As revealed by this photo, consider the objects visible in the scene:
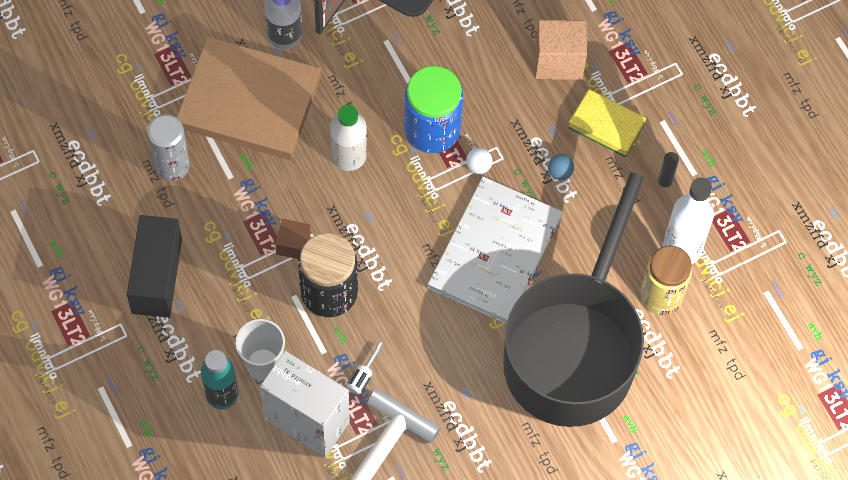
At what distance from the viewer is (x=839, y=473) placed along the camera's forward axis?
3547 mm

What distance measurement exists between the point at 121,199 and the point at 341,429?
1.645 feet

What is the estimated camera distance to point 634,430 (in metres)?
3.566

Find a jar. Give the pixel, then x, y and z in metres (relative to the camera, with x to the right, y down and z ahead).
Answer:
(433, 109), at (0.014, -0.193, 3.600)

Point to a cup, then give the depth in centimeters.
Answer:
(260, 346), 358.8 centimeters

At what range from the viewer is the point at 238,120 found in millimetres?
3711

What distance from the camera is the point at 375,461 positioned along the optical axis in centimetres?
351.5

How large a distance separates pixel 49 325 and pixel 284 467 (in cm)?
41.4

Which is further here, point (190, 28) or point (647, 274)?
point (190, 28)

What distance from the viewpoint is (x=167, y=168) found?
11.982ft

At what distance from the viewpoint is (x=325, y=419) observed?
340.5 centimetres

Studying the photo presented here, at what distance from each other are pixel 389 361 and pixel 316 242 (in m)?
0.220

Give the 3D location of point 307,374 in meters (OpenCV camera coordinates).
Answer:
(-0.164, 0.190, 3.430)

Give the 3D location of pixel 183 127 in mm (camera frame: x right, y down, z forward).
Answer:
(-368, -172, 3723)

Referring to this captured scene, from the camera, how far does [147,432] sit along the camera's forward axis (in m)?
3.550

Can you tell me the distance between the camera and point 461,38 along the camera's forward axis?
3801 mm

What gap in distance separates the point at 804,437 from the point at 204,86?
1.050 metres
